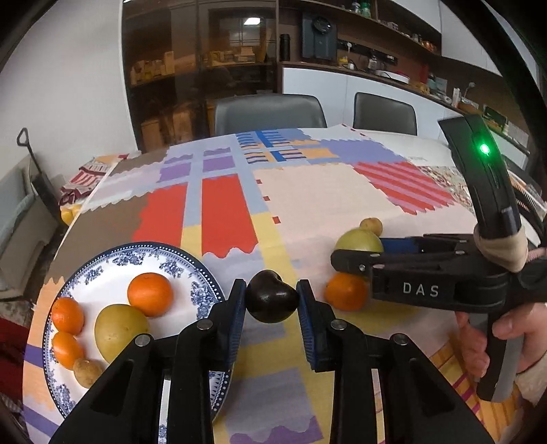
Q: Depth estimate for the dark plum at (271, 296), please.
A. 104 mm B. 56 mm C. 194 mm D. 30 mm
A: A
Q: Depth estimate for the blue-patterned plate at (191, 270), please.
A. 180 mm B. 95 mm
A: A
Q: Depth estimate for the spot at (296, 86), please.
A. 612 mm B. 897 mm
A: B
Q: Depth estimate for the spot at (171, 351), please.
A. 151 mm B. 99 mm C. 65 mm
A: C
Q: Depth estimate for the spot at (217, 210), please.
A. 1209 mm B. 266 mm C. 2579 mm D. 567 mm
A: B
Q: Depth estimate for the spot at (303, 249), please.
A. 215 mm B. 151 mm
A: A
